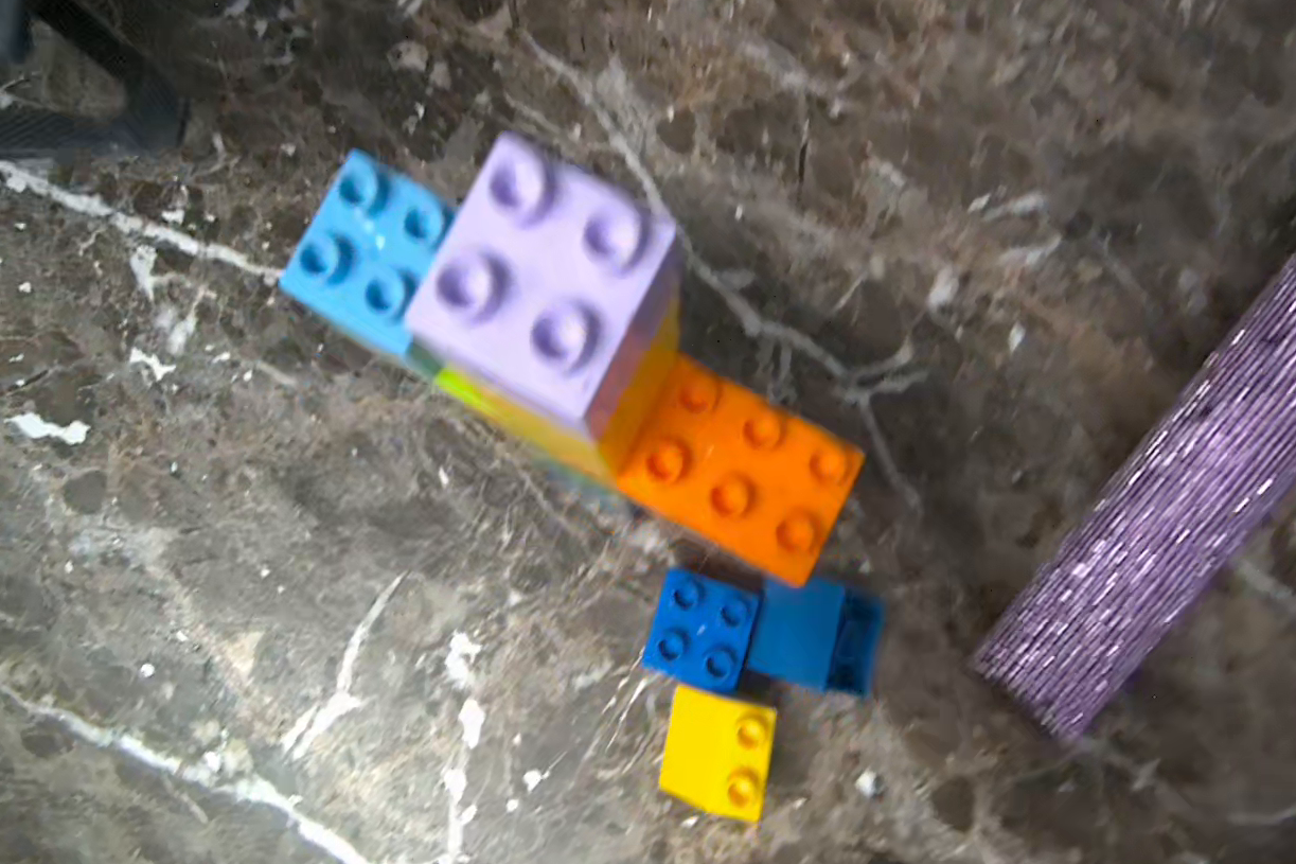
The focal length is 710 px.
From the image, the width of the loose yellow brick at 717,755 is estimated at thirty-four millimetres.
